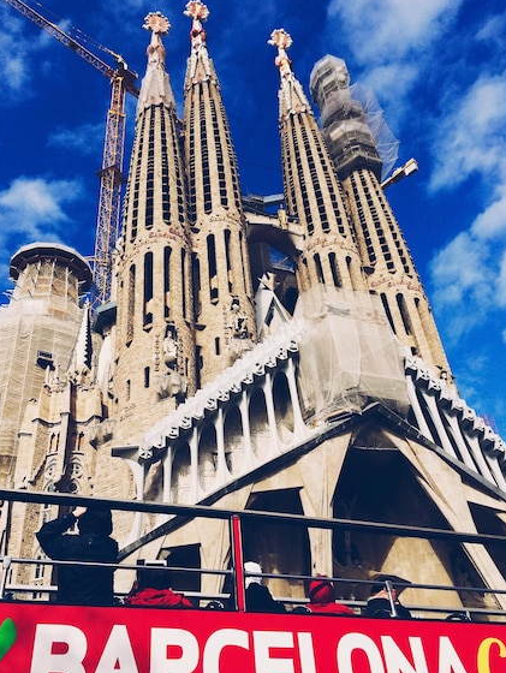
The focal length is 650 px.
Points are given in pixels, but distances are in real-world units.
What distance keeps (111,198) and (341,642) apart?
5054cm

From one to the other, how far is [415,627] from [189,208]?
29850 mm

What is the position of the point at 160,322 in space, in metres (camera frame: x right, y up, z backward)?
(-3.68, 0.55, -25.91)

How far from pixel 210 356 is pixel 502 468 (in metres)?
12.0

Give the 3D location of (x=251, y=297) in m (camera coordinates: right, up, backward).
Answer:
(-0.05, 1.80, -30.03)

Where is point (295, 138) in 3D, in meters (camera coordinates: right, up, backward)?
(2.56, 12.00, -39.70)

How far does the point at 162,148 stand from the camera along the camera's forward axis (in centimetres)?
3304

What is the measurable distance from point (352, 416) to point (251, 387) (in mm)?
3739

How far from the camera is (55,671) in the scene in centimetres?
342

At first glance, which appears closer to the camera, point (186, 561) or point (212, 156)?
point (186, 561)

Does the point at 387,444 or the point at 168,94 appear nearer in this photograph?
the point at 387,444

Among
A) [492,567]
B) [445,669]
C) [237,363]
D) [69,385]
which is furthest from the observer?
[69,385]

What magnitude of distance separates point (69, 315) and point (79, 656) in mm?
40759

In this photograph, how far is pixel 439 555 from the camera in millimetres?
18987

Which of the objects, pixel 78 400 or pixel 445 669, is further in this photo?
pixel 78 400

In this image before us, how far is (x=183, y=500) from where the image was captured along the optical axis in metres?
19.5

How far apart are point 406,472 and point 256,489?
16.5ft

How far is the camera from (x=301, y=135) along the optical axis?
3960cm

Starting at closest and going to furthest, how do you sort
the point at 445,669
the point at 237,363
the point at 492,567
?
the point at 445,669, the point at 492,567, the point at 237,363

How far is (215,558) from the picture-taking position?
16045 millimetres

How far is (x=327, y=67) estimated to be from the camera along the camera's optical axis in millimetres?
42958

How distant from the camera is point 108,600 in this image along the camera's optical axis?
14.3 ft

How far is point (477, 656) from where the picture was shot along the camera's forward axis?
4362 millimetres
